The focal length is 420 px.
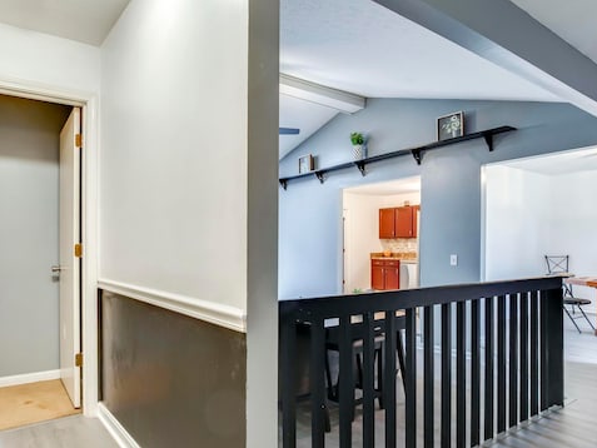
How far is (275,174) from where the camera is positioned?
1.39 meters

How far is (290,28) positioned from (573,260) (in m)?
6.66

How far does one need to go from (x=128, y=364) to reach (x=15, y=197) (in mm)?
2047

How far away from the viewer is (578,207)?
7.49 m

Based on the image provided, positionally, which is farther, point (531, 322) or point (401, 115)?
point (401, 115)

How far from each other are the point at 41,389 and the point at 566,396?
4.05 metres

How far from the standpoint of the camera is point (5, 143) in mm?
3315

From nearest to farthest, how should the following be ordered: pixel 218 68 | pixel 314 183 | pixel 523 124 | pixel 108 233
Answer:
pixel 218 68
pixel 108 233
pixel 523 124
pixel 314 183

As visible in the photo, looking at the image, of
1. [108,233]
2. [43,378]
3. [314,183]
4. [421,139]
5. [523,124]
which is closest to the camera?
[108,233]

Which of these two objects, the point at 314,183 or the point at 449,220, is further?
the point at 314,183

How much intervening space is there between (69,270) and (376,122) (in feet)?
13.7

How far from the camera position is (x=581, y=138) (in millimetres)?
4102

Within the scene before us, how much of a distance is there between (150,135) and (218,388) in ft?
4.07

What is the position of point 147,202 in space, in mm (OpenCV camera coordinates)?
(-758, -109, 2046)

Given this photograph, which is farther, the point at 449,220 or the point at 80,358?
the point at 449,220

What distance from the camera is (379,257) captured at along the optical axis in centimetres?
817

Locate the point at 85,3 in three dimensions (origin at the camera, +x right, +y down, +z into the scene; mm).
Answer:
(-1178, -1222, 2236)

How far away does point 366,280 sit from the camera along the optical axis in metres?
8.03

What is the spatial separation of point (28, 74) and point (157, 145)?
4.27 ft

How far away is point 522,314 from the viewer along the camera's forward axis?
286 centimetres

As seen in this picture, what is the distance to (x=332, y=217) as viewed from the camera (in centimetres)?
661

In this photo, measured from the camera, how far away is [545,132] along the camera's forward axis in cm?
425

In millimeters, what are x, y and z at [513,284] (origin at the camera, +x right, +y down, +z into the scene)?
(1302, 371, 2717)
